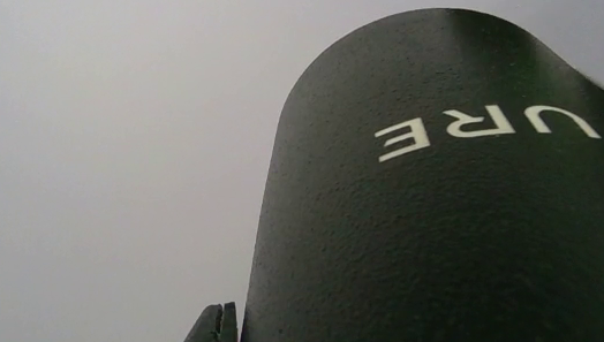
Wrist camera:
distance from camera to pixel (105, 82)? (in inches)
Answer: 16.2 inches
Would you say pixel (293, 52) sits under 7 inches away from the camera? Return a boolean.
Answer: false
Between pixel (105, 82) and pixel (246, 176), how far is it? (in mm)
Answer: 153 millimetres
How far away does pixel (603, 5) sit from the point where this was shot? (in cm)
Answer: 54.1 centimetres
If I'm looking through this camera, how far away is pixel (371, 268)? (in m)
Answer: 0.064 metres
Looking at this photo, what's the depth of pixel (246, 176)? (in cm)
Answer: 46.9 centimetres
